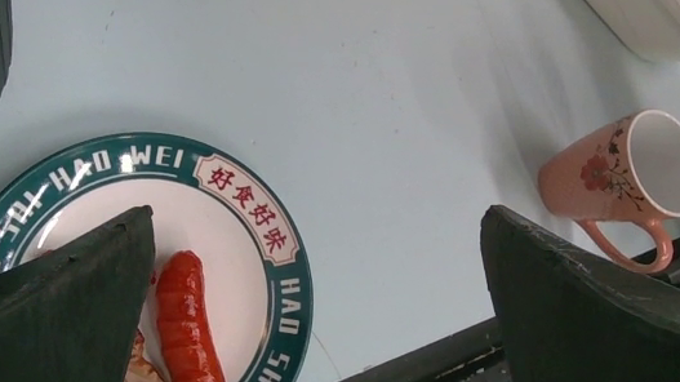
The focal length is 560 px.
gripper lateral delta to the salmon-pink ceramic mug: Right: 8 inches.
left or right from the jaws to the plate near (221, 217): Left.
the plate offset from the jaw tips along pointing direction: 5 inches.
